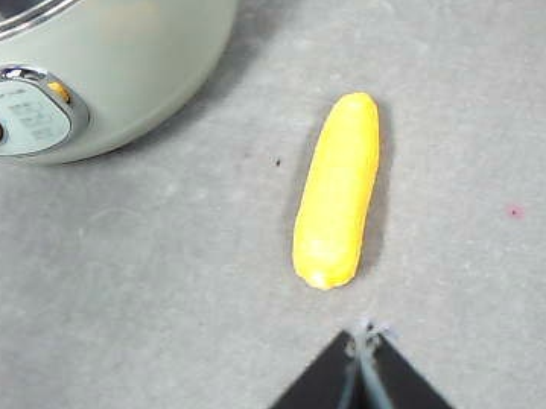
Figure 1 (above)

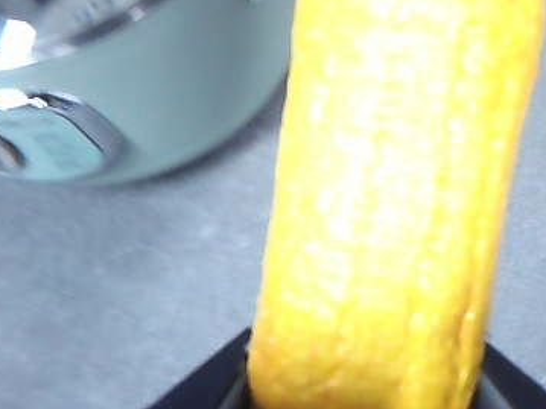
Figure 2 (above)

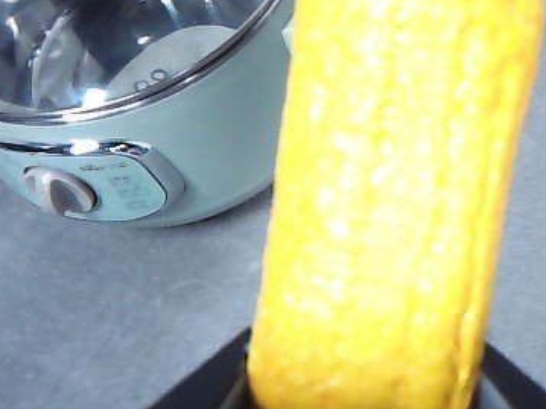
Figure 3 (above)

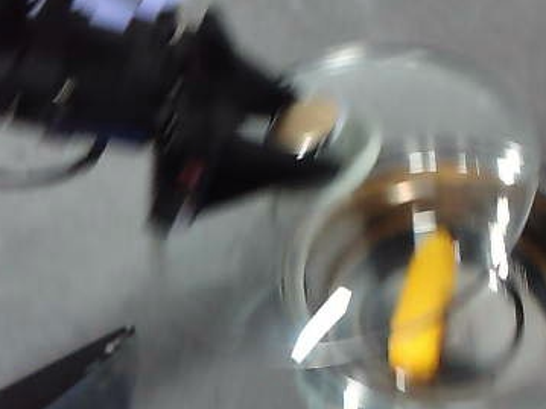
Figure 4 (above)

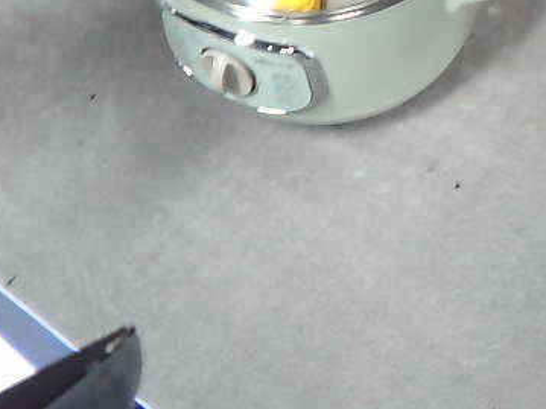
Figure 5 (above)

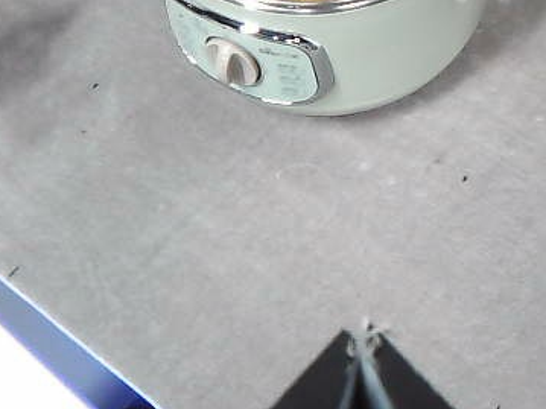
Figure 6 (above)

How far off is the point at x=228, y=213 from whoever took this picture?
From the viewpoint of this photo, the point at x=228, y=213 is 50.9cm away.

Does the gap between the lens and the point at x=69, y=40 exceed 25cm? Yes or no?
yes

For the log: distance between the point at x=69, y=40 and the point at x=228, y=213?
The straight-line distance between the point at x=69, y=40 and the point at x=228, y=213 is 21.1cm.

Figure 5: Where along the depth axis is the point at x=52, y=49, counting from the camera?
The point at x=52, y=49 sits 60.5cm from the camera.

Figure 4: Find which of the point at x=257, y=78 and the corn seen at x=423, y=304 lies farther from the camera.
When the point at x=257, y=78 and the corn seen at x=423, y=304 are compared by camera distance, the farther is the corn seen at x=423, y=304.

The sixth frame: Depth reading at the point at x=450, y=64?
The estimated depth of the point at x=450, y=64 from the camera is 53.0cm.

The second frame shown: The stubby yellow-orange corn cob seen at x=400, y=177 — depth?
The camera is separated from the stubby yellow-orange corn cob seen at x=400, y=177 by 10.6cm.

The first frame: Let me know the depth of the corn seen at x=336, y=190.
The camera is separated from the corn seen at x=336, y=190 by 40.5cm.

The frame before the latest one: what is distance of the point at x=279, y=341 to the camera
The distance from the camera to the point at x=279, y=341 is 47.0cm.

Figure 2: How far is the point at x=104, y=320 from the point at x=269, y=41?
The 3D distance between the point at x=104, y=320 and the point at x=269, y=41 comes to 18.3cm.

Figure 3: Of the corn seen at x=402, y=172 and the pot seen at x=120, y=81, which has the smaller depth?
Comparing the corn seen at x=402, y=172 with the pot seen at x=120, y=81, the nearer to the camera is the corn.

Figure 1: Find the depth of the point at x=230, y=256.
The camera's distance to the point at x=230, y=256 comes out to 44.4cm.

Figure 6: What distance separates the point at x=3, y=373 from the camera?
The distance from the camera to the point at x=3, y=373 is 48.4cm.

